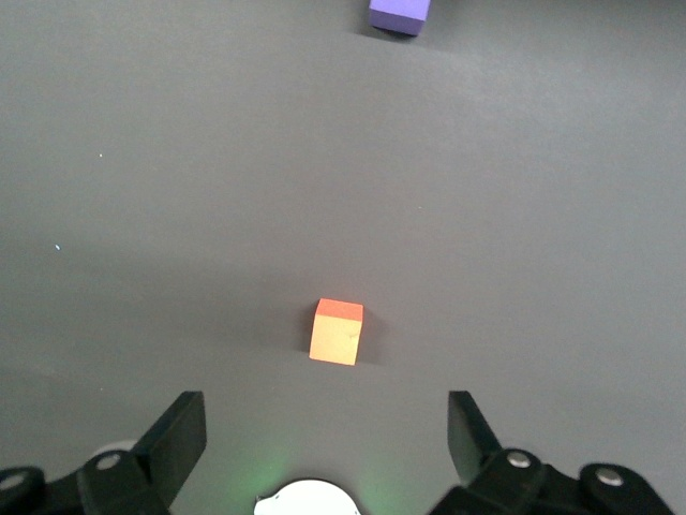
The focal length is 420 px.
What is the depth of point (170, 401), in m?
0.63
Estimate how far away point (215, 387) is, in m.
0.62
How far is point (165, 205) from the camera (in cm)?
56.0
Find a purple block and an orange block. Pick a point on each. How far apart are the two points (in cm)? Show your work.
Purple block: pixel (403, 16), depth ~ 44.0 cm
Orange block: pixel (337, 327), depth ~ 52.4 cm
Offset across the image ~ 35.3 cm
Depth offset = 52.4 - 44.0 = 8.4 cm
Total distance = sqrt(offset across the image**2 + depth offset**2) = sqrt(35.3**2 + 8.4**2) = 36.3 cm
